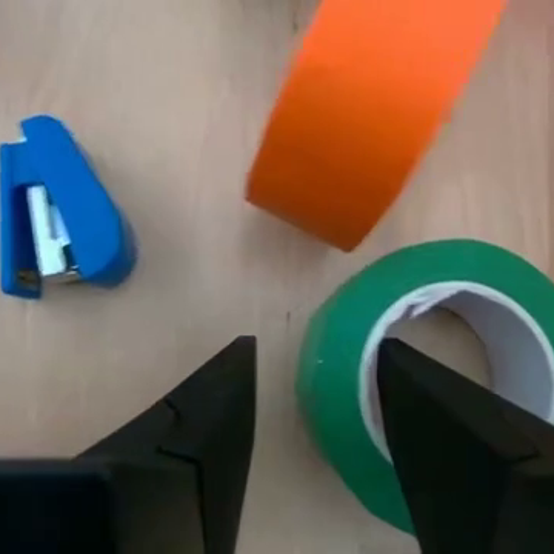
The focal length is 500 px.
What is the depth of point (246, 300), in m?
0.12
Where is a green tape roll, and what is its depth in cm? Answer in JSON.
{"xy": [534, 293], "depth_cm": 10.0}
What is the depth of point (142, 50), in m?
0.13
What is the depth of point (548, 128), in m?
0.14
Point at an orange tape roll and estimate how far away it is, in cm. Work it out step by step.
Location: (379, 106)
Edge pixels: (296, 58), (438, 133)
Span in pixels = √((438 - 296)² + (133 - 58)²) = 161 px
Physical span ≈ 2.4 cm
Distance from the camera = focal length · physical span / span in pixels = 500 · 2.4 / 161 = 7.5 cm
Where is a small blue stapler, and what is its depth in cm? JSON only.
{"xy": [62, 208], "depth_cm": 10.2}
